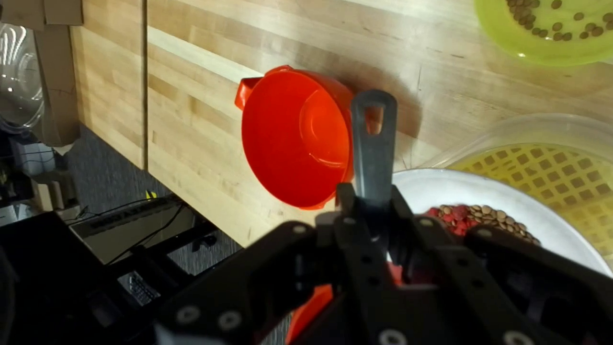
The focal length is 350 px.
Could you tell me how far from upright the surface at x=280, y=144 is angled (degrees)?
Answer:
14
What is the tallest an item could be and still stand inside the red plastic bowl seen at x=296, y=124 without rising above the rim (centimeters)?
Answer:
7.5
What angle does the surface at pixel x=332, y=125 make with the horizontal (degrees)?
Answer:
1
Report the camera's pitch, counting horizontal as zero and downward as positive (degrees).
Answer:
49
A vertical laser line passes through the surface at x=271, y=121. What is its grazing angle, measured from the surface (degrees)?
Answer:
14
